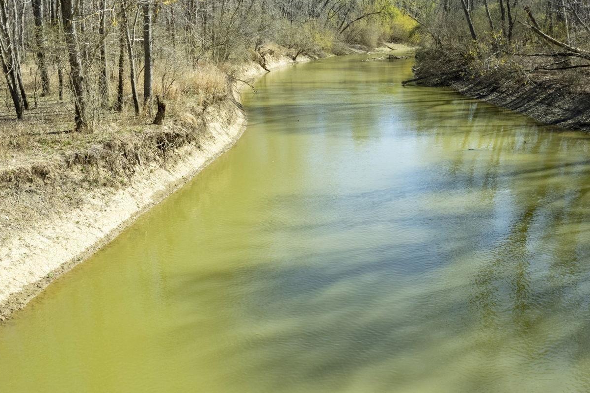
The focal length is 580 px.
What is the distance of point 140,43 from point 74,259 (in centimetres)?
1175

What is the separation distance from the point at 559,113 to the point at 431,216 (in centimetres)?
1164

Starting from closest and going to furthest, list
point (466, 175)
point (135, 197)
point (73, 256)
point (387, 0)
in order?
point (73, 256) < point (135, 197) < point (466, 175) < point (387, 0)

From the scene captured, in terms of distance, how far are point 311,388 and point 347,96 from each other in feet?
72.5

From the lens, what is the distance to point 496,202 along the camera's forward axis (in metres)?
11.7

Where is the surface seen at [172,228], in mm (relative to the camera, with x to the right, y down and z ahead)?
(-2256, 604, 10970)

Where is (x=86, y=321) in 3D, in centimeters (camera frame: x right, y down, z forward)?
(-269, 162, 773)

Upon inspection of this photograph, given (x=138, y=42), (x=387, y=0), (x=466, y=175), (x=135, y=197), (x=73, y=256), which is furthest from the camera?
(x=387, y=0)

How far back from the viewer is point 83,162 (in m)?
10.9

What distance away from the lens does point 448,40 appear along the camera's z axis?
103 feet

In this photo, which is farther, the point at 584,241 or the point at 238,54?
the point at 238,54

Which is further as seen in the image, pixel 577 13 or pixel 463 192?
pixel 577 13

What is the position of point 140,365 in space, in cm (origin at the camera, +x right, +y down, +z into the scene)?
(-174, 192, 671)

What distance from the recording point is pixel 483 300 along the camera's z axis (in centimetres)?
773

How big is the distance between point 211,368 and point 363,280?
2.78m

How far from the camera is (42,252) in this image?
8.89 metres

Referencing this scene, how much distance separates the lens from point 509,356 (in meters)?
6.42

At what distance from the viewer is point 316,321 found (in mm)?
7401

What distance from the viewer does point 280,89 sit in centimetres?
2996

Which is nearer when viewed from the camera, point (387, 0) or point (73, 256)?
point (73, 256)

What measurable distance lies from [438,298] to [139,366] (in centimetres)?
393

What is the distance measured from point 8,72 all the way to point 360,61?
3796 cm

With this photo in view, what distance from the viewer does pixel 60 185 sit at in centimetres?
1017
